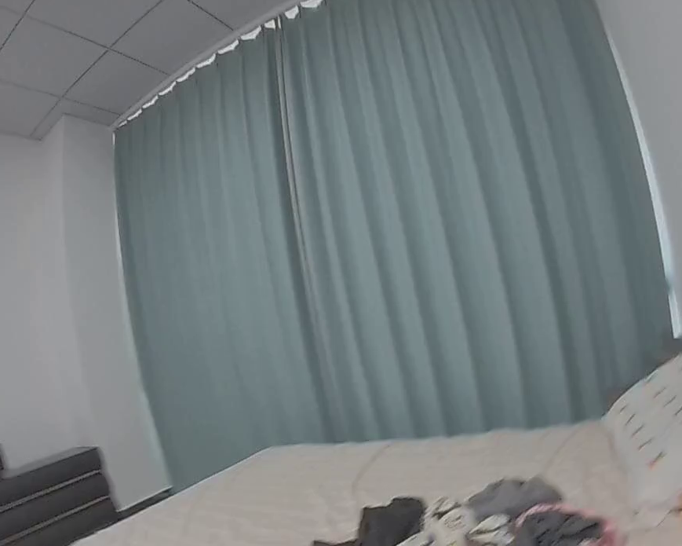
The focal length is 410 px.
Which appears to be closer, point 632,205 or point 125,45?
point 632,205

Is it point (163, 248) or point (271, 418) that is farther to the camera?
point (163, 248)

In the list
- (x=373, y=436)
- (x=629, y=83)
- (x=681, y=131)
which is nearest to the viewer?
(x=681, y=131)

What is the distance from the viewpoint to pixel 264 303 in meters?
2.334

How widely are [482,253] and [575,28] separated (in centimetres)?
117.0

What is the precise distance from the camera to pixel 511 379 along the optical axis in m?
1.633

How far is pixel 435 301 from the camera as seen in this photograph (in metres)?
1.845

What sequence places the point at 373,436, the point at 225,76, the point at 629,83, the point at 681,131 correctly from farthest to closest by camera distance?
the point at 225,76, the point at 373,436, the point at 629,83, the point at 681,131

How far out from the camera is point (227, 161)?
2.552 metres

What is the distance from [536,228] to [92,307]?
9.444 feet

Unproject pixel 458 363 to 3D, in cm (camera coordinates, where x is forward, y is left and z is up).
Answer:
(176.6, -53.2, -40.3)

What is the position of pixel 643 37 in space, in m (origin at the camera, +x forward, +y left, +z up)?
(1.065, -0.933, 0.853)

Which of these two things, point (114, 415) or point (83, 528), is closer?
point (83, 528)

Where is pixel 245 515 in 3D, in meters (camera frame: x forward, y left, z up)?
(1.108, 0.324, -0.717)

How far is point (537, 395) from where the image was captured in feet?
5.163

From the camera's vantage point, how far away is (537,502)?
0.599 metres

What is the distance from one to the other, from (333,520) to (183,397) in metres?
2.047

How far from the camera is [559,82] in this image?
1.636m

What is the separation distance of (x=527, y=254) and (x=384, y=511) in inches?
52.84

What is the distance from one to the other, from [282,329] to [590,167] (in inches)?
68.22

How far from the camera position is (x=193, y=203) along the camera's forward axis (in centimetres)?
268.6

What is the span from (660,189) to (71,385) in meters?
3.543

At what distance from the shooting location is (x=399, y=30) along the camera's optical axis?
2.059m
